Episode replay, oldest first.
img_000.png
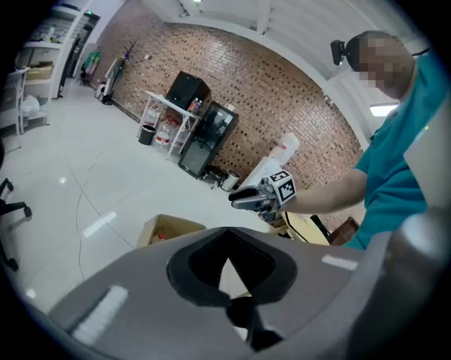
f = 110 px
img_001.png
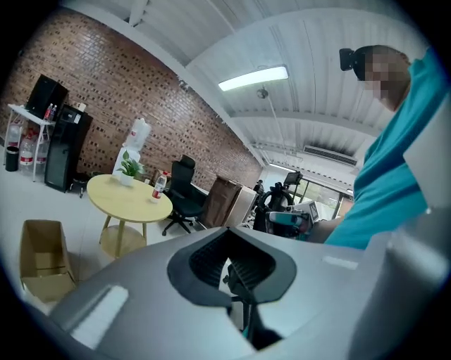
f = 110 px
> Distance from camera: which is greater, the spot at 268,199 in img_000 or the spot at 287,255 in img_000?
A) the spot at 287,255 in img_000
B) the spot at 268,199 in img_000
B)
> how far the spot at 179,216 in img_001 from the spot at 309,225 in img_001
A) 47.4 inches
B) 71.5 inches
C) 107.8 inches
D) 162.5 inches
B)
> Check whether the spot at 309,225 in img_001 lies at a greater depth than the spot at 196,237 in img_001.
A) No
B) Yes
B)
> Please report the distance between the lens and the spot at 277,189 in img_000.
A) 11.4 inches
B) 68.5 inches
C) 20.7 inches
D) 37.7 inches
A)
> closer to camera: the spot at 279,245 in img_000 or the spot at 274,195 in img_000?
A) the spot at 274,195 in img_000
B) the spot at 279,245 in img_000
B)
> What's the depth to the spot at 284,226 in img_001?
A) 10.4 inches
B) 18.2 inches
A)
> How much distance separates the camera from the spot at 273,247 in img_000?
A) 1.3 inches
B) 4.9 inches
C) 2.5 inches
C)
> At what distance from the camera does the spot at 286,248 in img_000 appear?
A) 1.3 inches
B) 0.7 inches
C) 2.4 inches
C)
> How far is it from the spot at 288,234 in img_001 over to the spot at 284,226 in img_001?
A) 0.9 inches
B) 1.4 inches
B)
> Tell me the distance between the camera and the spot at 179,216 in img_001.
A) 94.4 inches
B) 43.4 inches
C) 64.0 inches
C)
